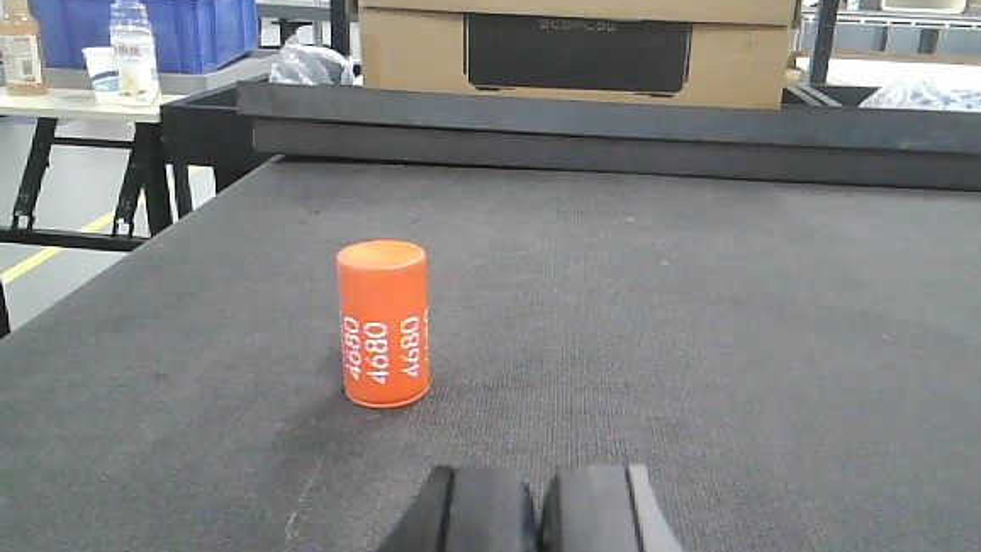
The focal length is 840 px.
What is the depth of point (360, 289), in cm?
41.7
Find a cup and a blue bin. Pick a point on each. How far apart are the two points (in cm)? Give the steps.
Cup: at (102, 68), depth ≈ 141.0 cm
Blue bin: at (146, 12), depth ≈ 136.5 cm
Gap across the image ≈ 12.2 cm
Depth gap = 141.0 - 136.5 = 4.5 cm
Straight-line distance = √(gap across the image² + depth gap²) = √(12.2² + 4.5²) = 13.0 cm
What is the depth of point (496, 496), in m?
0.097
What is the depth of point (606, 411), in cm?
45.1
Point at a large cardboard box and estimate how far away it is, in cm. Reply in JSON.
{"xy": [579, 5], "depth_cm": 88.4}
